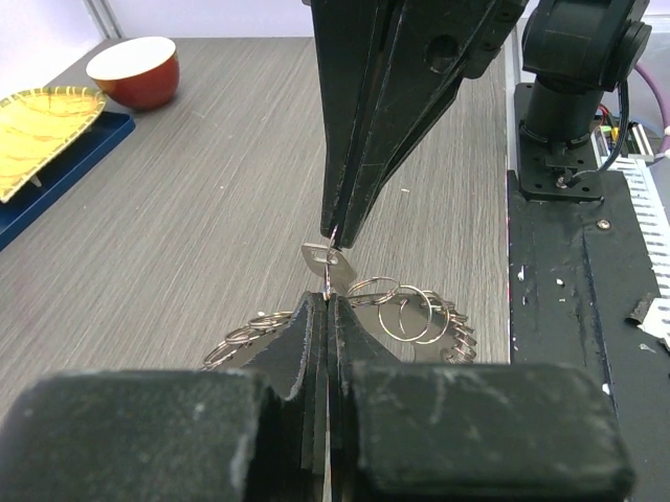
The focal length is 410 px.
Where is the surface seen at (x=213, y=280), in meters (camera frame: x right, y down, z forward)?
(-0.107, 0.024, 0.359)

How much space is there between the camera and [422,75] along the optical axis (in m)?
0.11

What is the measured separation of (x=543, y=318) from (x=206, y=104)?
488 mm

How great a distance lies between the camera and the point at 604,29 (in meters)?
0.31

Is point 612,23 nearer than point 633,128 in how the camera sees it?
Yes

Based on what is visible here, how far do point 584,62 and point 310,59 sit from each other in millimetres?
397

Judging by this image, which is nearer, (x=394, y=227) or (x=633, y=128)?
(x=394, y=227)

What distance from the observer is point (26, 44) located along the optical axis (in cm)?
65.3

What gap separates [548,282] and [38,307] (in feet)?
1.42

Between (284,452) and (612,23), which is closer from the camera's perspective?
(284,452)

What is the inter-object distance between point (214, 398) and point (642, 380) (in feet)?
1.04

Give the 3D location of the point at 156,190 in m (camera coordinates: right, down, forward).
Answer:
(-0.197, -0.068, 0.448)

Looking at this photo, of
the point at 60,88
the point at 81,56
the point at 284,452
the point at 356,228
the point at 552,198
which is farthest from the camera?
the point at 81,56

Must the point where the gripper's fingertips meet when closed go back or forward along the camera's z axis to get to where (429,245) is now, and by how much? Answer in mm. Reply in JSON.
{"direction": "forward", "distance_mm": 208}

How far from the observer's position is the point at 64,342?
1.094 ft

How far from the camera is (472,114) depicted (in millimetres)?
477

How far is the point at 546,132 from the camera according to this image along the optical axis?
0.40m

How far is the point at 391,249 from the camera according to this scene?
36.0 centimetres

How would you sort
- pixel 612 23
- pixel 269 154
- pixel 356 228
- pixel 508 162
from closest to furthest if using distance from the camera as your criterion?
1. pixel 356 228
2. pixel 612 23
3. pixel 508 162
4. pixel 269 154

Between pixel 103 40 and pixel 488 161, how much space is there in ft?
2.52

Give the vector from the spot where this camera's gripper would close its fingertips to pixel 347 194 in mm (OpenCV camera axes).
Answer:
(7, -39, -6)

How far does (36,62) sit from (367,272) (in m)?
0.69

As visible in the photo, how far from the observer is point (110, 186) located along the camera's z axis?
463mm

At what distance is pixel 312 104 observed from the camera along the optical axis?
53.0 centimetres

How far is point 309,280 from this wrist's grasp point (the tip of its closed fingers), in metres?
0.20

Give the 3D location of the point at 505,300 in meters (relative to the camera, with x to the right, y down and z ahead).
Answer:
(0.130, 0.036, 0.314)

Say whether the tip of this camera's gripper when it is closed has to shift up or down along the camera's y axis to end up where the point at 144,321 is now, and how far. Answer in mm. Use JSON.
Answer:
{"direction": "down", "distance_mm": 38}
